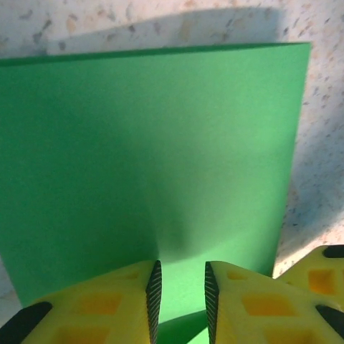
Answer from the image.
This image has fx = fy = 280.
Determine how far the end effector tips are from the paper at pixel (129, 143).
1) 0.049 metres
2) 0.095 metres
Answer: 1
